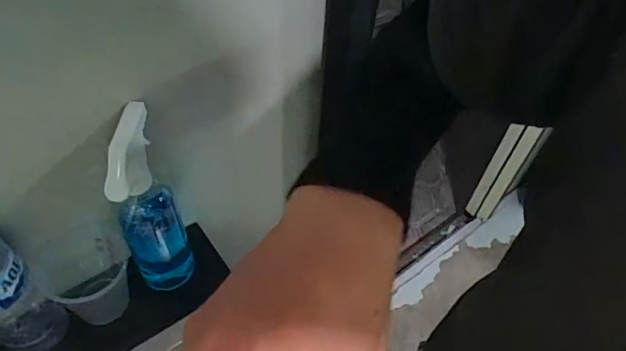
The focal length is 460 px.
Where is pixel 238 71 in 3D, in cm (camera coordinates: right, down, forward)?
(-7.9, -11.1, 48.7)

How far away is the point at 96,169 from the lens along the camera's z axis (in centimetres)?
46.1

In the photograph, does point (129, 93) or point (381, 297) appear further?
point (129, 93)

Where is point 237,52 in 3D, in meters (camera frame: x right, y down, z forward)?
(-0.076, -0.124, 0.459)

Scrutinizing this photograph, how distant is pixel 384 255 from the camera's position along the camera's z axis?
0.660 feet

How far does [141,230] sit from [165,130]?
121 millimetres

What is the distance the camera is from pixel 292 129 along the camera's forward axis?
2.012ft

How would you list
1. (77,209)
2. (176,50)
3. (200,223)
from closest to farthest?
(176,50), (77,209), (200,223)

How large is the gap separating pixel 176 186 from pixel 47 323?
0.203 m

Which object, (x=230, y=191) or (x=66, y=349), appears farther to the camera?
(x=230, y=191)

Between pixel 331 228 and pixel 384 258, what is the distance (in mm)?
27

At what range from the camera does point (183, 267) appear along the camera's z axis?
0.560 meters

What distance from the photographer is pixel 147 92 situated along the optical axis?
1.575 ft

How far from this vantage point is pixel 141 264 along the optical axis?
52.2 cm

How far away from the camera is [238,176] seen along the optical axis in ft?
2.018

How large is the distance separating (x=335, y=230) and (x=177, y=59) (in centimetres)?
31.1

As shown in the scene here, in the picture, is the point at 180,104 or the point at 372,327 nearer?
the point at 372,327

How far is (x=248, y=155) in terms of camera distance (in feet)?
1.985

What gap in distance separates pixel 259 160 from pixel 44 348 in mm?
325

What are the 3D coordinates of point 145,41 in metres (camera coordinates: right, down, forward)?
(-0.156, -0.125, 0.427)

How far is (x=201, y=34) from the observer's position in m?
0.421

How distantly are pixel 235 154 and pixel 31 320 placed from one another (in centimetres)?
29.0

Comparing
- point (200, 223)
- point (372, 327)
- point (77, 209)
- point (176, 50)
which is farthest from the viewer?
point (200, 223)
